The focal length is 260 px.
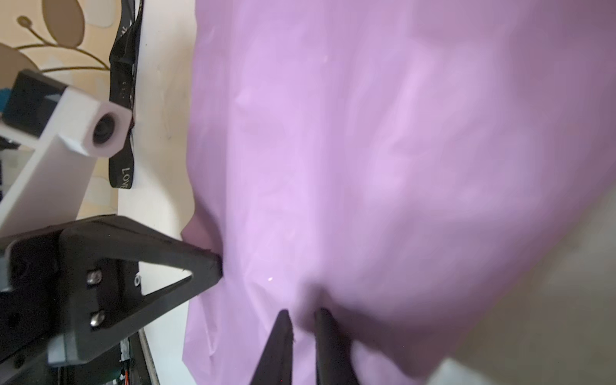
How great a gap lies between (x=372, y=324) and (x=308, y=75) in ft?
0.247

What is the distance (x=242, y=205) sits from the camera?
122mm

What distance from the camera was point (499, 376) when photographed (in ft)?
0.208

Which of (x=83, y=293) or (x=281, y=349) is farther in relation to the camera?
(x=83, y=293)

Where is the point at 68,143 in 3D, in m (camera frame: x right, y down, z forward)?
(-0.133, -0.026, 0.140)

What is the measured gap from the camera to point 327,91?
0.072m

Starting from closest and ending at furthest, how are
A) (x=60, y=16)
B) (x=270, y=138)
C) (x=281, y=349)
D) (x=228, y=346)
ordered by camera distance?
1. (x=281, y=349)
2. (x=270, y=138)
3. (x=228, y=346)
4. (x=60, y=16)

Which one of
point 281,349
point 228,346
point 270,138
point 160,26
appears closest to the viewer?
point 281,349

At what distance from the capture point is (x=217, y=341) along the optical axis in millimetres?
172

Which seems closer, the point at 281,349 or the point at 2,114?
the point at 281,349

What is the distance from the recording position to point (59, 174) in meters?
0.146

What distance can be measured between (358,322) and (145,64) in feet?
1.255

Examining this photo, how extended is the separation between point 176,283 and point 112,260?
37mm

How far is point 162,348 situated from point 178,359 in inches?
2.25

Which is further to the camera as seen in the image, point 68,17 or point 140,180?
point 68,17

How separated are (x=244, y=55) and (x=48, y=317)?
6.18 inches

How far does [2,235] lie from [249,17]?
0.154 metres

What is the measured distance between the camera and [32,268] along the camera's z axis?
0.388 ft

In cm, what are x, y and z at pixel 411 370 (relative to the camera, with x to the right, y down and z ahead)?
(3.0, 4.8, 7.9)

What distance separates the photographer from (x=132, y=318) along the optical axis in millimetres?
145

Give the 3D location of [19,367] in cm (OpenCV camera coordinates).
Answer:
(-13.3, 7.5, 12.3)

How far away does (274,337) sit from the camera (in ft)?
0.259

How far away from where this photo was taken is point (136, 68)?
0.365 m
